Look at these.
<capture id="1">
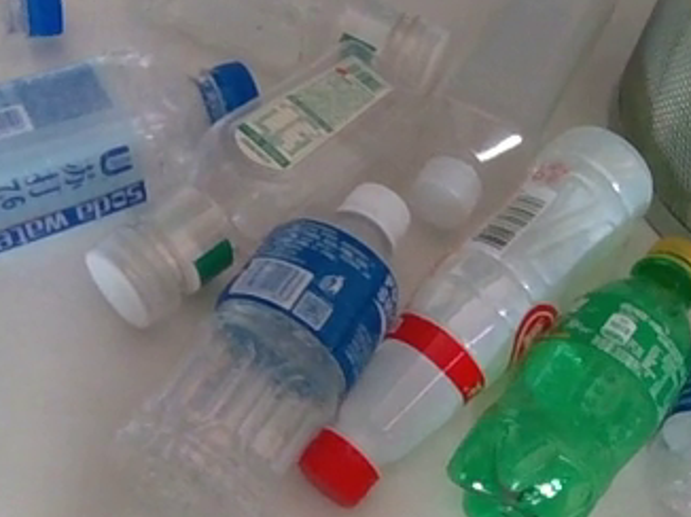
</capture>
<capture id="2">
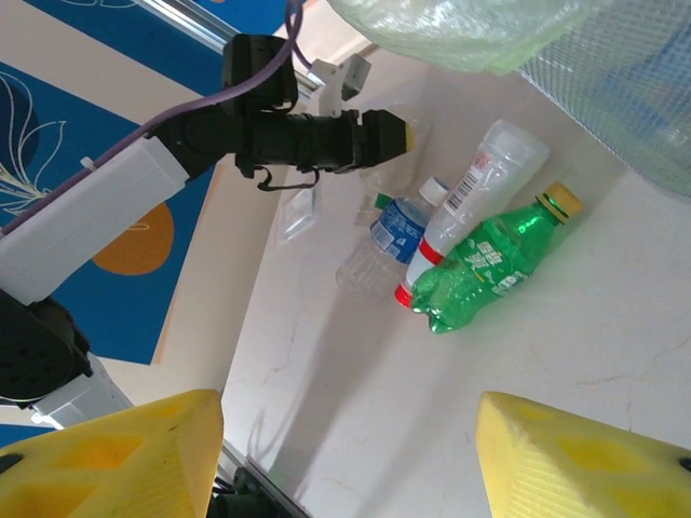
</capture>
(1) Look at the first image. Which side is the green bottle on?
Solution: right
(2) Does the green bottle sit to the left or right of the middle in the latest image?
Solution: right
